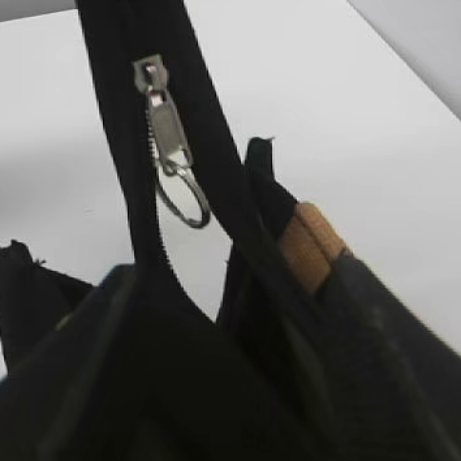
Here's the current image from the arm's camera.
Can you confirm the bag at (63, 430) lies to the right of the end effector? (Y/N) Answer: N.
